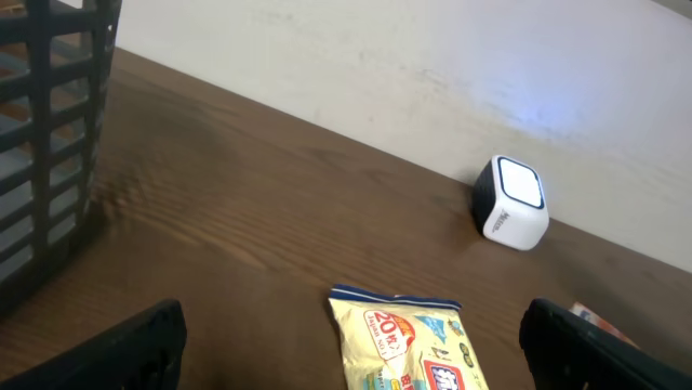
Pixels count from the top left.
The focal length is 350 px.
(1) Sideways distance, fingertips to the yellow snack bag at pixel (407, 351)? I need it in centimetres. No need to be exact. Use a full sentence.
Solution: Seen from the wrist camera, the yellow snack bag at pixel (407, 351) is offset from the fingertips by 4 centimetres right.
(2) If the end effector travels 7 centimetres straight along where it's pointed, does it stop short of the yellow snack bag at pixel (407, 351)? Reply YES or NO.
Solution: YES.
